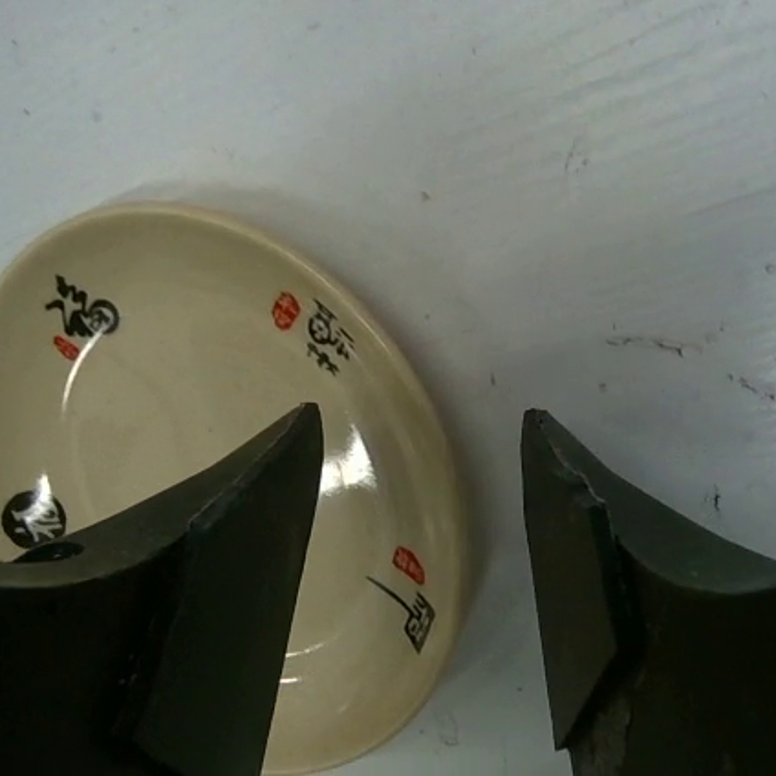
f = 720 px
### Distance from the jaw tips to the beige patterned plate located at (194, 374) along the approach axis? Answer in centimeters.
3 centimeters

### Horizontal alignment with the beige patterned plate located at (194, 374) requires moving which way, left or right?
Left

